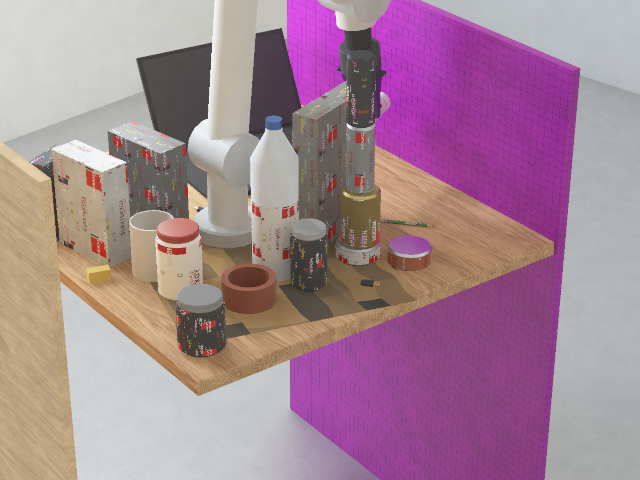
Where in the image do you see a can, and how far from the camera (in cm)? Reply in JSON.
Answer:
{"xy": [409, 253], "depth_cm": 294.4}

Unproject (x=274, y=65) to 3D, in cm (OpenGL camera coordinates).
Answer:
(-10.2, 39.0, -350.1)

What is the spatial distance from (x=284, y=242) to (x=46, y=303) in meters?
0.628

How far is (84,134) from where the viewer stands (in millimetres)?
5628

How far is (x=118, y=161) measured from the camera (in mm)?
2907

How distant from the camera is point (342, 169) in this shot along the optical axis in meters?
3.015

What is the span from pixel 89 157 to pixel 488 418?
107.7cm

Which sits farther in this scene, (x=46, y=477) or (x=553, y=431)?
(x=553, y=431)

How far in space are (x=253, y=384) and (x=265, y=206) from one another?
1.436m

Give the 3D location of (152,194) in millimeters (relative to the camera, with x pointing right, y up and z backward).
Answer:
(-320, 87, -2996)

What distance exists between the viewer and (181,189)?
9.864ft

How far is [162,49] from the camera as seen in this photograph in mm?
5979

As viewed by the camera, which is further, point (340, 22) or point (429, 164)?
point (429, 164)

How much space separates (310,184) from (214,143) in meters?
0.197

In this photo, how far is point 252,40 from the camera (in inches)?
113.92

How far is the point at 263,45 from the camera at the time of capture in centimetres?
349.1

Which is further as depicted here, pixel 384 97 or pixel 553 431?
pixel 553 431

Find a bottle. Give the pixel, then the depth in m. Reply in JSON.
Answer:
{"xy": [274, 198], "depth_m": 2.838}

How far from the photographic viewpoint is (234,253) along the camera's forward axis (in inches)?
118.71
